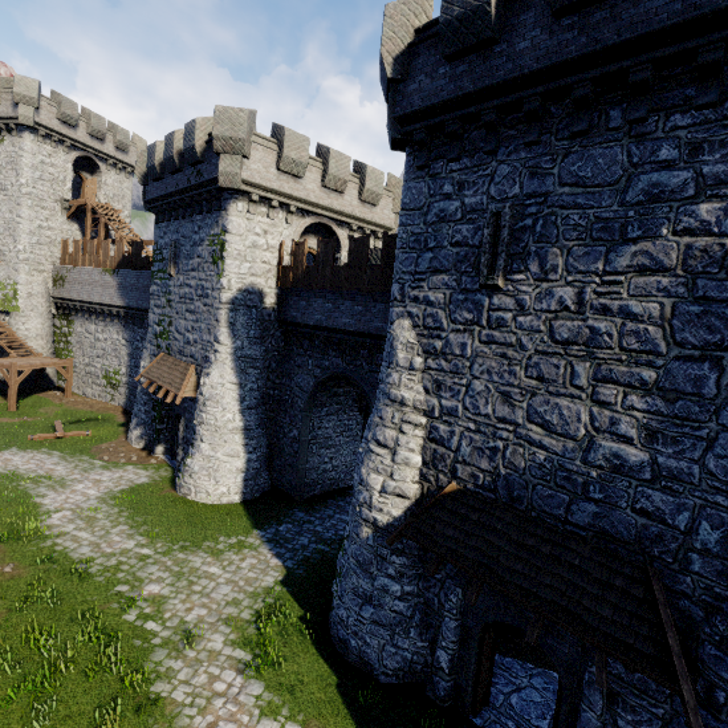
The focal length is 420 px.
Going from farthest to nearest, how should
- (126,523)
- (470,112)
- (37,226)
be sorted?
(37,226) → (126,523) → (470,112)

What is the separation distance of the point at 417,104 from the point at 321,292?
30.8 ft

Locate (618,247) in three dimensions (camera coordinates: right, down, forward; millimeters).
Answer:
(4769, -2190, 7606)

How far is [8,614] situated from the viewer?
12.4 m

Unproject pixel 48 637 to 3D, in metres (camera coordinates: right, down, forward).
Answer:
(-7.93, 6.87, 11.44)

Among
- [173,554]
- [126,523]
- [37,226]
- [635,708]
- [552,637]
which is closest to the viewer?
[635,708]

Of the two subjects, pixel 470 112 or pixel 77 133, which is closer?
pixel 470 112

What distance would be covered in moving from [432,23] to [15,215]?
36647mm

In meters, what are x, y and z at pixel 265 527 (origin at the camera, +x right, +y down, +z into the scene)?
(-4.00, 6.70, 18.04)

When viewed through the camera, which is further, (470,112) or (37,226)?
(37,226)

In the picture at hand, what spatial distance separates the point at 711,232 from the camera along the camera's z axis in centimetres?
660

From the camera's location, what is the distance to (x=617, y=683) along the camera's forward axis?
7.81m

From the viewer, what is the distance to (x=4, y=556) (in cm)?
1490

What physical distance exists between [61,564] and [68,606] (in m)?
2.40

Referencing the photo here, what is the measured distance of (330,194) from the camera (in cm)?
2149

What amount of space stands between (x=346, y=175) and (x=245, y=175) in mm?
5377

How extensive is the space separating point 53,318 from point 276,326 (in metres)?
27.0

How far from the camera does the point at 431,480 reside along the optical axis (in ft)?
35.6

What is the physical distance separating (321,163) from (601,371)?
17.8 metres

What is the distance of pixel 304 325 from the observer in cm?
1953

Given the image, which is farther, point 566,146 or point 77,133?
point 77,133

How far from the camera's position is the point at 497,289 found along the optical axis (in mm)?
9416

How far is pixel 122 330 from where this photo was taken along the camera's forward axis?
105ft
